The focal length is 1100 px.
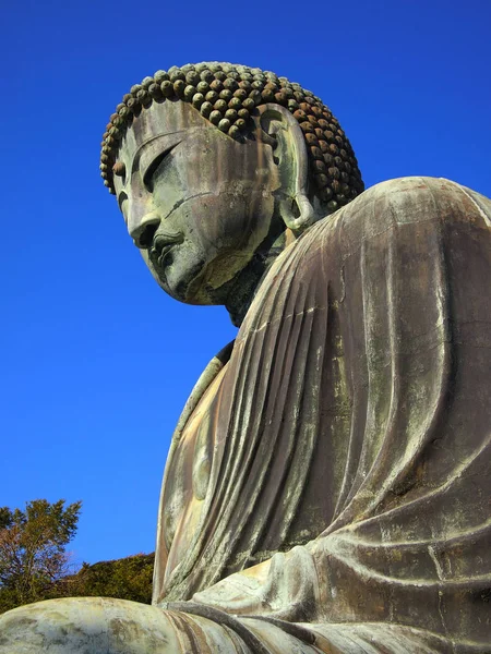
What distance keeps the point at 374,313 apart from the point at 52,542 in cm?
1553

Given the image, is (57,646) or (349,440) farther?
(349,440)

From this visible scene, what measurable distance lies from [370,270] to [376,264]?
5 cm

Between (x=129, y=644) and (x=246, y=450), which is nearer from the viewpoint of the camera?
(x=129, y=644)

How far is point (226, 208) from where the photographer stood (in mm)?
6688

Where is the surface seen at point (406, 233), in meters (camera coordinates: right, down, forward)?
(0.83, -0.48, 5.66)

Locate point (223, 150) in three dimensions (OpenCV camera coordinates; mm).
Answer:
(-139, -1095, 6828)

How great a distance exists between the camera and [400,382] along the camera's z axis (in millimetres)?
5219

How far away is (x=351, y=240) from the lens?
589 centimetres

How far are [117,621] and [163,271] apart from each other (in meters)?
3.47

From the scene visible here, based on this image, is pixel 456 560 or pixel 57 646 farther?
pixel 456 560

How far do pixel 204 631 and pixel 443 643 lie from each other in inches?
40.0

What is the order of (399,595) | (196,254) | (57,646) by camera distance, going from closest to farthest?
(57,646)
(399,595)
(196,254)

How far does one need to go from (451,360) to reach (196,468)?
1.67m

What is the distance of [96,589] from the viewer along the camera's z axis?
18828 mm

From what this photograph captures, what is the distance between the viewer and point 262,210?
674 centimetres

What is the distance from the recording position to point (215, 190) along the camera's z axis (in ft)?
22.1

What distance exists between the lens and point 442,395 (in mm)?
5039

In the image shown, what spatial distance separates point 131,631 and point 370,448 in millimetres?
1732

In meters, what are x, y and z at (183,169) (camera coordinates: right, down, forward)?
(-0.38, -0.98, 6.83)

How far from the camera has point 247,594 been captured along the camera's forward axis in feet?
15.5

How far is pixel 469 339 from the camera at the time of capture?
5.21 m

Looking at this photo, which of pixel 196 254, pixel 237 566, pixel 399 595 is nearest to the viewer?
pixel 399 595
